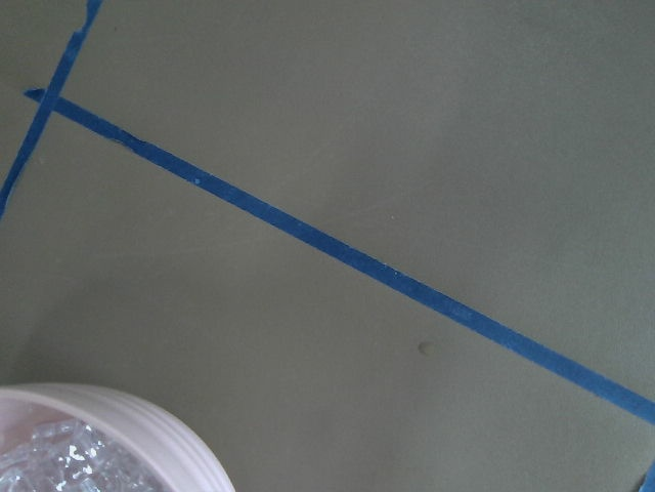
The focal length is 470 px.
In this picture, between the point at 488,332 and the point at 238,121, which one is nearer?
the point at 488,332

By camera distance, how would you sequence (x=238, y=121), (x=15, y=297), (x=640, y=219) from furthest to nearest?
(x=15, y=297)
(x=238, y=121)
(x=640, y=219)

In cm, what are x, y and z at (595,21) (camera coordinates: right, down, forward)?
(13.8, -11.6, 24.4)

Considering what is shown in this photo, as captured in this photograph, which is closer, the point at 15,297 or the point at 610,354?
the point at 610,354

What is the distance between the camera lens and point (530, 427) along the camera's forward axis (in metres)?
0.245

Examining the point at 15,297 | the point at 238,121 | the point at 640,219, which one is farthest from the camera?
the point at 15,297

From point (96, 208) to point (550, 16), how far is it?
27.8cm

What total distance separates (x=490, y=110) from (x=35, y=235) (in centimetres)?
28.0

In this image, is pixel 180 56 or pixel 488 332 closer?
pixel 488 332

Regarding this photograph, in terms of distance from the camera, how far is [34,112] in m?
0.297

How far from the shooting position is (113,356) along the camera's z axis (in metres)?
0.284

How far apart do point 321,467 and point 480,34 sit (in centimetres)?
25.1

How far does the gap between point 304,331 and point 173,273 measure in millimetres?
85

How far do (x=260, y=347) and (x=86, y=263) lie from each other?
4.73 inches

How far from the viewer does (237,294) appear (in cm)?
27.2

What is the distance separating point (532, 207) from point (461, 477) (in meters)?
0.147

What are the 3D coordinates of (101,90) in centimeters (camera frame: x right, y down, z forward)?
(-13.9, -9.4, 28.9)

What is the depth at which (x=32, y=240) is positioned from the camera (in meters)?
0.295

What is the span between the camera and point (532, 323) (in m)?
0.246

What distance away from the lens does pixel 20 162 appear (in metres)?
0.297

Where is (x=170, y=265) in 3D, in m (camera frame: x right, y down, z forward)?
(-0.093, 0.013, 0.279)

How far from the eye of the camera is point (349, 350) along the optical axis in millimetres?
261

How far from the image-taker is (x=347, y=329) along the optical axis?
0.262 m
